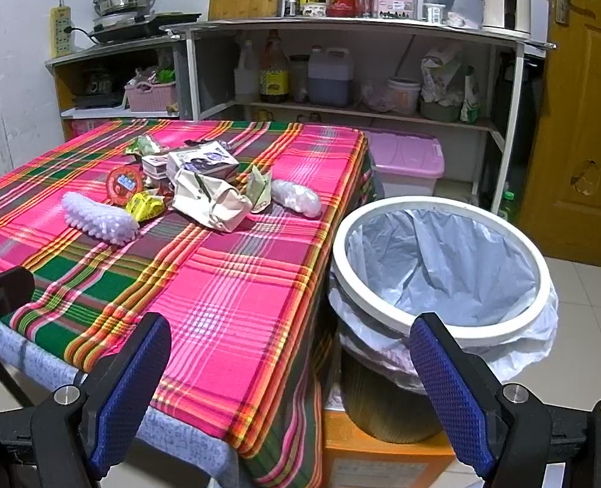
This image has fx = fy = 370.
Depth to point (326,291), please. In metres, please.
That's 0.363 metres.
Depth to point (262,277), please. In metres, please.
That's 0.298 metres.
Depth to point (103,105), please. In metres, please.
That's 1.333 metres.
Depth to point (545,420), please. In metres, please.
That's 0.065 metres.
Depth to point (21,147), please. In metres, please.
That's 1.199 metres.
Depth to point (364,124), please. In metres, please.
That's 1.325 metres.
